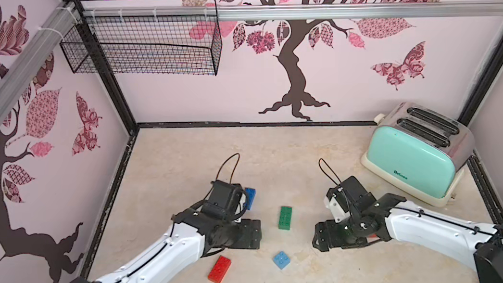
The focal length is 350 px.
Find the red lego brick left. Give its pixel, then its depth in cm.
(217, 273), 88.0 cm
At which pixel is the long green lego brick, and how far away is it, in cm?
(285, 214), 99.1 cm
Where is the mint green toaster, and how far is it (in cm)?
(425, 153), 92.5 cm
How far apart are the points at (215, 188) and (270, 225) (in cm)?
33.2
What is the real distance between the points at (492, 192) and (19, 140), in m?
1.299
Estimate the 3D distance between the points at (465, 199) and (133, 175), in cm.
101.2
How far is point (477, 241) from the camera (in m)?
0.497
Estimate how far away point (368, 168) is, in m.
1.091
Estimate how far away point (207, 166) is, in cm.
112.1
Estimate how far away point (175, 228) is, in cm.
58.6
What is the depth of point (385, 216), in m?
0.634
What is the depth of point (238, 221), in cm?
79.2
